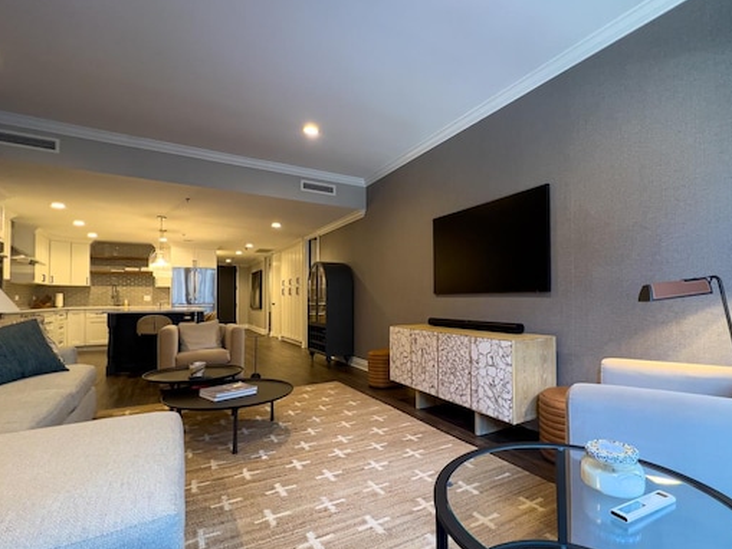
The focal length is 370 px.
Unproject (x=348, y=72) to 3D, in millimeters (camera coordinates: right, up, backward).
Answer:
(-116, 1622, -3068)

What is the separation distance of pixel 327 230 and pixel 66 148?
12.8ft

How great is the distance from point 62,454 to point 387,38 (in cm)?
290

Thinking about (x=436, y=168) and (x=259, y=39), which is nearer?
(x=259, y=39)

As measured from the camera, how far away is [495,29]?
2528 millimetres

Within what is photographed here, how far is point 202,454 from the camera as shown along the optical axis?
262cm

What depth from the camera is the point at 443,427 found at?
10.0 feet

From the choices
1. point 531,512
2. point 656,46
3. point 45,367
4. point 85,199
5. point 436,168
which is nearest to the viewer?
point 531,512

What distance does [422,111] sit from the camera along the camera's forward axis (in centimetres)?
368

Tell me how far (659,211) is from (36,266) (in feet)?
32.0

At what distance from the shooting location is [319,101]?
3.51m

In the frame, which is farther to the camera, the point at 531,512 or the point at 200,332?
the point at 200,332

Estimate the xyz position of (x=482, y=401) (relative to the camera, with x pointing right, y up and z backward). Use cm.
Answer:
(93, -101, -278)

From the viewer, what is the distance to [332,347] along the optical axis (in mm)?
5983

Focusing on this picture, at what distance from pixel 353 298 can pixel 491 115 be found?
3.60 metres

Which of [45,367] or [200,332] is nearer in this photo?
[45,367]

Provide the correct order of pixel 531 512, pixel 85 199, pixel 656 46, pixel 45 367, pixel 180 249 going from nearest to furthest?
pixel 531 512, pixel 656 46, pixel 45 367, pixel 85 199, pixel 180 249

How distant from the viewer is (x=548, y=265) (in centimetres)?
284

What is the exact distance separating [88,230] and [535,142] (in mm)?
8040

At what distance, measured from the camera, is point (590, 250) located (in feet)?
8.36

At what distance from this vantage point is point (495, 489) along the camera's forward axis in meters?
1.94

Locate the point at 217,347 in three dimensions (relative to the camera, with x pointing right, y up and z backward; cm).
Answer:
(-186, -94, -483)

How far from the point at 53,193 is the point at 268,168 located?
264 cm
